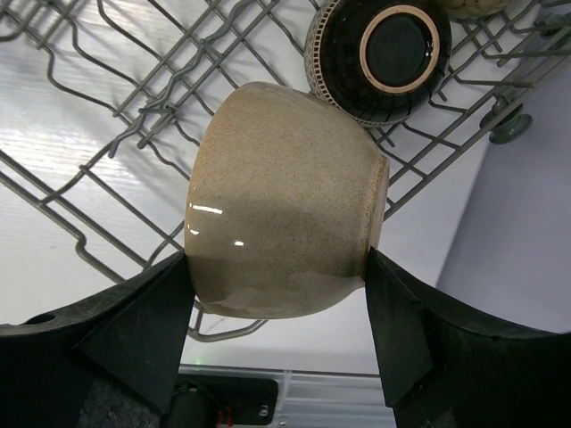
The camera depth at the tan bowl at [285, 197] is 12.3 cm.
Looking through the camera, the spot at pixel [133, 89] is about 28.7 cm away.
Of the spot at pixel [157, 384] and the black bowl at [388, 53], the camera is farther from the black bowl at [388, 53].
In terms of distance to the camera, between the spot at pixel [286, 151] and the spot at pixel [39, 292] the larger belongs to the spot at pixel [39, 292].
The distance of the tan bowl at [285, 197] from the black bowl at [388, 53] is about 15.7 cm.
